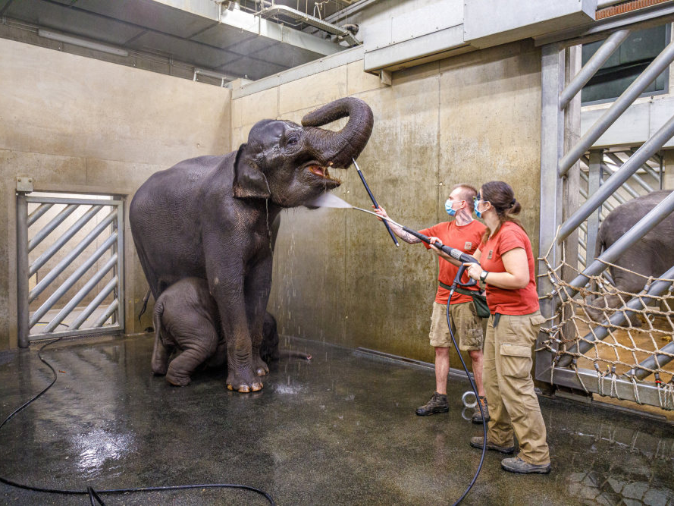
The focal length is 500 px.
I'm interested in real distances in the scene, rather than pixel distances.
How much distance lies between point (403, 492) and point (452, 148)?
322 cm

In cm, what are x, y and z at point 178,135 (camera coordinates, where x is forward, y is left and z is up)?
(675, 216, 160)

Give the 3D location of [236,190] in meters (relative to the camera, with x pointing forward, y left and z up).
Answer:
(4.10, 0.83, 0.52)

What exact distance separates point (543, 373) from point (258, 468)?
2470 millimetres

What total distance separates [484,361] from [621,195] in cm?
738

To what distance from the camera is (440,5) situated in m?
4.45

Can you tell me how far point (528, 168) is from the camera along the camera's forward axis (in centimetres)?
420

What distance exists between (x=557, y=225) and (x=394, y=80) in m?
2.32

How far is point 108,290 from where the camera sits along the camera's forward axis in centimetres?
629

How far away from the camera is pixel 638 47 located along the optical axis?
27.8 feet

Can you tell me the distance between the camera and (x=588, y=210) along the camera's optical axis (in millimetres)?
3830

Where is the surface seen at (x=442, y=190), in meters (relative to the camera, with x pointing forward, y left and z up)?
(4.84, -1.02, 0.61)

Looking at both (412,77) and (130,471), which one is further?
(412,77)

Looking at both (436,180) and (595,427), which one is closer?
(595,427)

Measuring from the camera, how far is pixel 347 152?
3791 mm

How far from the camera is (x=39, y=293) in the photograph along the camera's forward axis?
5.76 m

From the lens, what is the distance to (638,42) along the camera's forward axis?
27.8ft

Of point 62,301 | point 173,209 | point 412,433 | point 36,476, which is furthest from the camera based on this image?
point 62,301

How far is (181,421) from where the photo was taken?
11.4ft

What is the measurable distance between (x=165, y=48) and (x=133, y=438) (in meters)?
8.41

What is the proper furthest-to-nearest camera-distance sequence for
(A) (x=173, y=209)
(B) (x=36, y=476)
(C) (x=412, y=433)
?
(A) (x=173, y=209) > (C) (x=412, y=433) > (B) (x=36, y=476)

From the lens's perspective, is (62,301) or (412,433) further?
(62,301)

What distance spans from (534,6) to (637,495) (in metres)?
3.28
